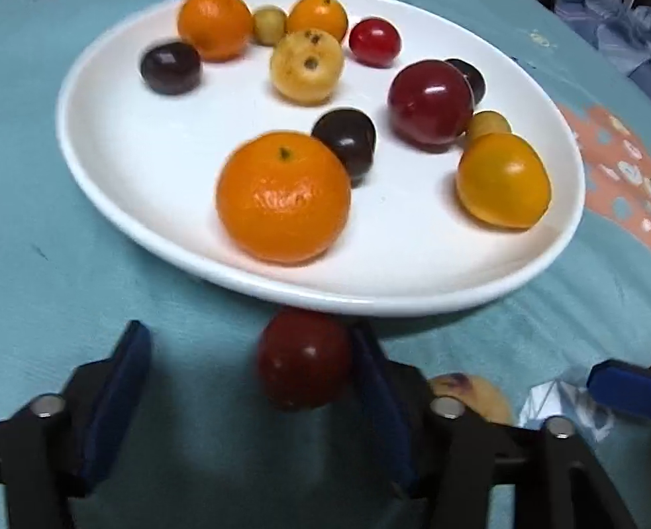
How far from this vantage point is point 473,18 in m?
0.32

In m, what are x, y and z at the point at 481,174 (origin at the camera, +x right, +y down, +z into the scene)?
(0.062, -0.033, 0.149)

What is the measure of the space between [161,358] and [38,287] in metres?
0.06

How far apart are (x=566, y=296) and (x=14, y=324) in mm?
222

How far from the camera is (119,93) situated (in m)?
0.17

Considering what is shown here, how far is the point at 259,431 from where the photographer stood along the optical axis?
11.4cm

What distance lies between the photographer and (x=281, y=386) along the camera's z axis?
0.349ft

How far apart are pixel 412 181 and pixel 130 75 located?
0.505 feet

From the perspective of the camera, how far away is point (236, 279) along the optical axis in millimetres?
102

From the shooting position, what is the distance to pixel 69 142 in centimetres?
12.1

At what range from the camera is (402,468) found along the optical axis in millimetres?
74

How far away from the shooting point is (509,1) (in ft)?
1.25

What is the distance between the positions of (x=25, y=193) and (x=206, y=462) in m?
0.14

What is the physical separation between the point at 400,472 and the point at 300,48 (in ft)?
0.58

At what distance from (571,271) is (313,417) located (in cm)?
13.7

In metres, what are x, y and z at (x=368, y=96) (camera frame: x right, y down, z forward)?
(0.027, -0.092, 0.213)

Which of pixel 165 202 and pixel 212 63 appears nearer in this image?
pixel 165 202

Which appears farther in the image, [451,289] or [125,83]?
[125,83]

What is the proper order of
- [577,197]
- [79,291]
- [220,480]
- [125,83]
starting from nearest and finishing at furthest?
[220,480] → [79,291] → [577,197] → [125,83]

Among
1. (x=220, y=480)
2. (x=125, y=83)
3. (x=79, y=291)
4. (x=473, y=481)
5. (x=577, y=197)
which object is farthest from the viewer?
(x=125, y=83)

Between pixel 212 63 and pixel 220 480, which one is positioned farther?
pixel 212 63

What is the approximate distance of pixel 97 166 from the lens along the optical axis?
127mm

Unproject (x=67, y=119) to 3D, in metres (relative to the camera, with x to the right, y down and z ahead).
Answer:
(-0.100, -0.057, 0.130)
